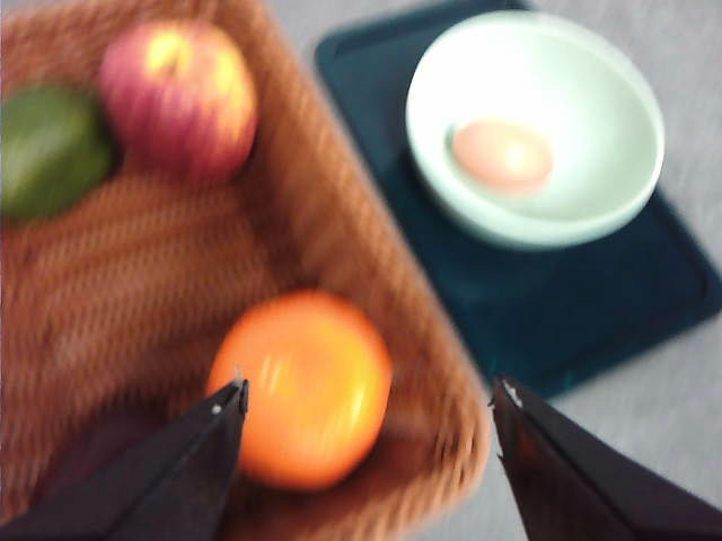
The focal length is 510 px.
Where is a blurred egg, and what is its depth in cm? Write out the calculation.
Pixel: (501, 154)
Opposite edges: (453, 139), (550, 172)
Span in pixels = sqrt((550 - 453)^2 + (172 - 139)^2) = 102 px
Actual span ≈ 6.4 cm
Depth = focal length * actual span / span in pixels = 510 * 6.4 / 102 = 32.0 cm
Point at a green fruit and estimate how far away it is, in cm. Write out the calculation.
Pixel: (44, 152)
Opposite edges: (57, 212), (60, 88)
Span in pixels = sqrt((60 - 57)^2 + (212 - 88)^2) = 124 px
Actual span ≈ 6.0 cm
Depth = focal length * actual span / span in pixels = 510 * 6.0 / 124 = 24.7 cm
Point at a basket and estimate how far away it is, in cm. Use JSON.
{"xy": [328, 214], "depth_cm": 25.4}
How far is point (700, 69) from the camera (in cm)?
38.0
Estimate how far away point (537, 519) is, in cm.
10.1
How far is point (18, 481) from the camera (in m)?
0.202
